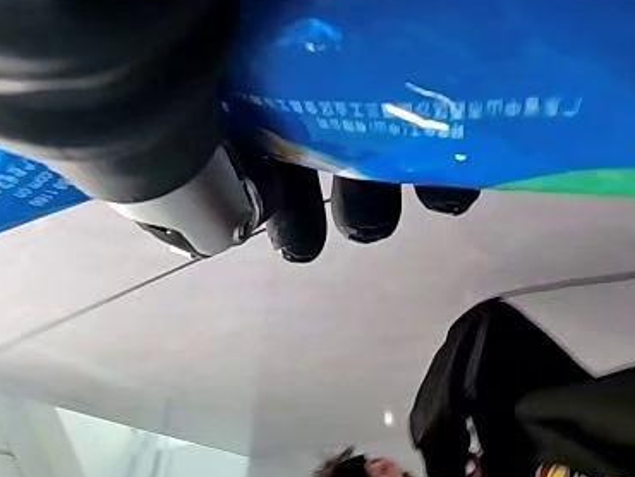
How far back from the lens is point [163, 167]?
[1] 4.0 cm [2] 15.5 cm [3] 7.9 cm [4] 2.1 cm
3

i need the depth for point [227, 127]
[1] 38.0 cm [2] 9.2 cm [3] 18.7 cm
2

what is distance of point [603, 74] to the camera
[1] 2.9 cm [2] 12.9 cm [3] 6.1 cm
3

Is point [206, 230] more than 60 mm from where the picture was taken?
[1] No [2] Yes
2

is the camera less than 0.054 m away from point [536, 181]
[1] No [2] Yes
1

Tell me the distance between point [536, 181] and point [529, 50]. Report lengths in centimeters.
2.0 cm.

